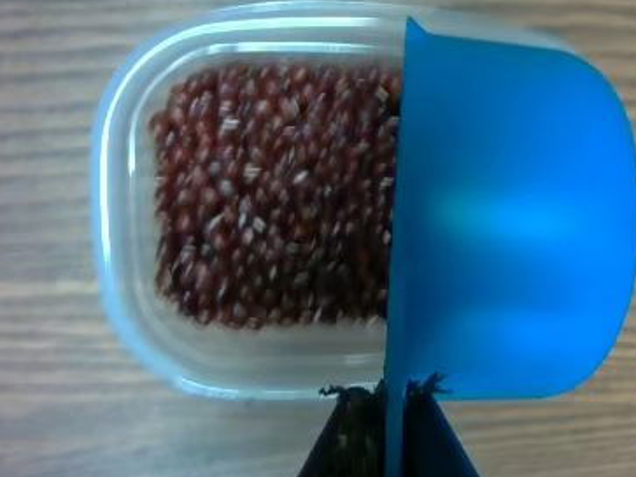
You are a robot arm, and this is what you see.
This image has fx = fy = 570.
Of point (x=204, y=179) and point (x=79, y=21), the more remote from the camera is point (x=79, y=21).
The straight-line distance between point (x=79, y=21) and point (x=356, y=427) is 21 centimetres.
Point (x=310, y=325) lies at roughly 21 centimetres from the camera.
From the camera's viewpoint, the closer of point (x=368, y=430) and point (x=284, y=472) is point (x=368, y=430).
